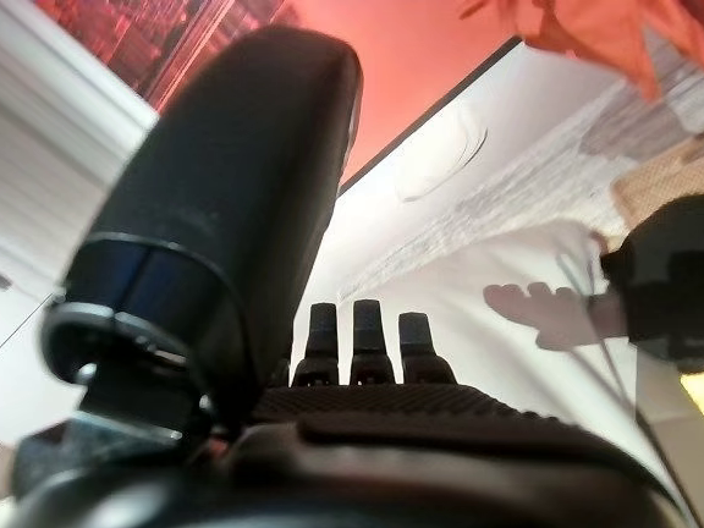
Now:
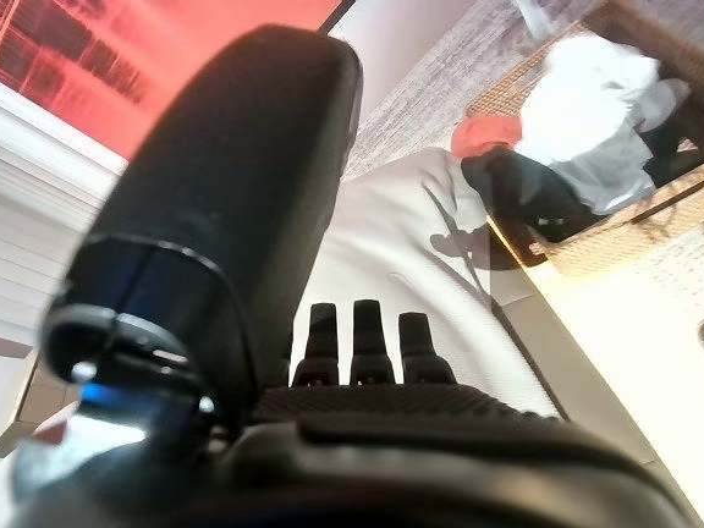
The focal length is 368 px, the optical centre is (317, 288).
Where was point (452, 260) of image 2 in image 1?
[590, 349]
